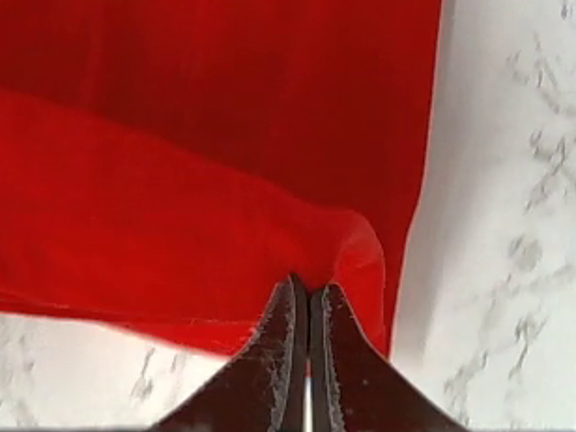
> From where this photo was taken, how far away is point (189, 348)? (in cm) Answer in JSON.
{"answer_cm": 32.8}
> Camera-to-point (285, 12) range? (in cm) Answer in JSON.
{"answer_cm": 28.2}
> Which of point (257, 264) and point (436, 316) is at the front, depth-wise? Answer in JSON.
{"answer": "point (257, 264)"}
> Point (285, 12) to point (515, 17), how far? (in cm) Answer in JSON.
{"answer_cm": 8.8}
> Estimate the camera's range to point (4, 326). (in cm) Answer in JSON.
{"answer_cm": 35.9}
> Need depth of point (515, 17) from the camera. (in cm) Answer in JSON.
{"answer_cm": 27.1}
